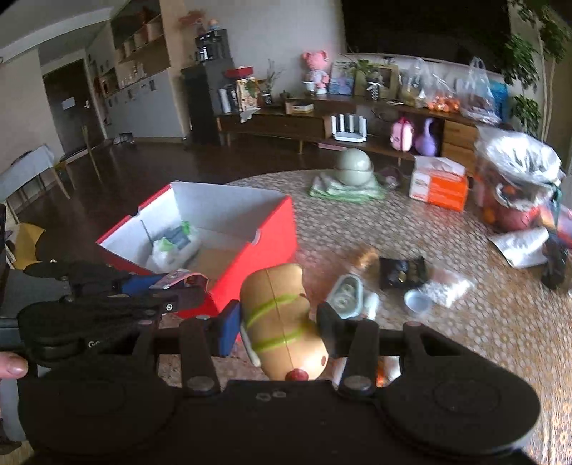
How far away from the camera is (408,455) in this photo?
33mm

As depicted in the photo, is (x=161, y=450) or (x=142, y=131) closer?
(x=161, y=450)

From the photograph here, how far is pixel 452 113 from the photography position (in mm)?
1266

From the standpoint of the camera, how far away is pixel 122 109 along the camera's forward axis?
3446mm

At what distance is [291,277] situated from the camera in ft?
0.472

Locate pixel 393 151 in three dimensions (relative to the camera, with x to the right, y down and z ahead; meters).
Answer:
(0.762, -0.630, 1.625)

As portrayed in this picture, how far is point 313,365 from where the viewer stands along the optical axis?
11.4 centimetres

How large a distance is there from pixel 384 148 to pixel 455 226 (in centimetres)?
140.4

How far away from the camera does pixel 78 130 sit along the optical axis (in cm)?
360.8

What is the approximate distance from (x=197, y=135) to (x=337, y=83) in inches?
65.71

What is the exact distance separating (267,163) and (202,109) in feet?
3.524

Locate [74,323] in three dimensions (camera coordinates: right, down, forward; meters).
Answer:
(-0.109, 0.042, 0.105)

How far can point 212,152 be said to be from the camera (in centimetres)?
252.4

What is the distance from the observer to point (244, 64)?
2.210 metres

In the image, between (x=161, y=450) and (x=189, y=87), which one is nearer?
(x=161, y=450)

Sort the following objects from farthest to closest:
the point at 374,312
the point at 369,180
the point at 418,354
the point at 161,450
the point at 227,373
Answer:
the point at 369,180 → the point at 374,312 → the point at 227,373 → the point at 418,354 → the point at 161,450

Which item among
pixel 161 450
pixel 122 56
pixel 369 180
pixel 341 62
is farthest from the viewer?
pixel 122 56

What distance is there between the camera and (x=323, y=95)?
6.072ft

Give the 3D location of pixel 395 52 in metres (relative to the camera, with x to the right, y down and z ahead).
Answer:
(0.782, -1.312, 1.343)

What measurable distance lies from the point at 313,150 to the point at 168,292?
7.131 feet

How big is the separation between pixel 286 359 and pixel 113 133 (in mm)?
5611

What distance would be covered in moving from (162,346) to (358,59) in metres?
2.140

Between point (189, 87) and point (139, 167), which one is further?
point (139, 167)
